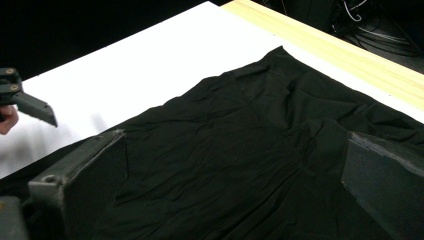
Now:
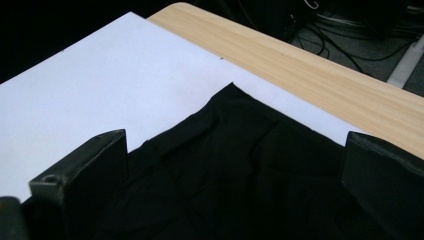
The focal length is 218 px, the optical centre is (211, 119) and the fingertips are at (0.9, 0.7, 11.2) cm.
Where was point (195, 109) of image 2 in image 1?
[256, 59]
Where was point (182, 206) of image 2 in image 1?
[246, 103]
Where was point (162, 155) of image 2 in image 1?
[236, 77]
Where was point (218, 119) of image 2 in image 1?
[270, 65]
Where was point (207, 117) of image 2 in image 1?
[263, 63]
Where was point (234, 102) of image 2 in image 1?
[282, 56]
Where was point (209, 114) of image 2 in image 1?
[265, 62]
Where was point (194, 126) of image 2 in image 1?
[255, 67]
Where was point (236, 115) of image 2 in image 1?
[282, 64]
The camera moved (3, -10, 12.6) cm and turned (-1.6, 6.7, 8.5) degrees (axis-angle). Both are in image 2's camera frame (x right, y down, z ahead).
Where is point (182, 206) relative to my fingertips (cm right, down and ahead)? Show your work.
Match in image 1: (246, 103)
Lens distortion: small
With the camera's turn undone = (246, 103) rotated by (1.6, -6.7, -8.5) degrees = (217, 94)
Parallax in y = 94 - 206 = -112 px
Pixels from centre = 94 - 119 = -25 px
Depth = (focal length * move down - pixels from centre * move ahead) / parallax = (218 * (-10) - (-25) * 12.6) / (-112) = (-2180 - (-315)) / (-112) = -1865 / (-112) = 16.7 cm
Right of the camera = (x - centre x) * depth / focal length = (182 - 211) * 16.7 / 218 = -2.2 cm
Down from the camera = (y - centre y) * depth / focal length = (206 - 119) * 16.7 / 218 = 6.7 cm
From the fingertips = (right, down, depth) - fingertips = (-2.2, 6.7, 16.7) - (0.9, 0.7, 11.2) = (-3.1, 6.0, 5.5) cm
Between the fingers? no
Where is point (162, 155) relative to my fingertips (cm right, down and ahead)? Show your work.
Match in image 1: (236, 77)
Lens distortion: small
With the camera's turn undone = (236, 77) rotated by (1.6, -6.7, -8.5) degrees = (204, 70)
Parallax in y = 70 - 155 = -85 px
Pixels from centre = 70 - 119 = -49 px
Depth = (focal length * move down - pixels from centre * move ahead) / parallax = (218 * (-10) - (-49) * 12.6) / (-85) = (-2180 - (-617.4)) / (-85) = -1562.6 / (-85) = 18.4 cm
Right of the camera = (x - centre x) * depth / focal length = (162 - 211) * 18.4 / 218 = -4.1 cm
Down from the camera = (y - centre y) * depth / focal length = (155 - 119) * 18.4 / 218 = 3.0 cm
From the fingertips = (right, down, depth) - fingertips = (-4.1, 3.0, 18.4) - (0.9, 0.7, 11.2) = (-5.0, 2.3, 7.2) cm
Between the fingers? no
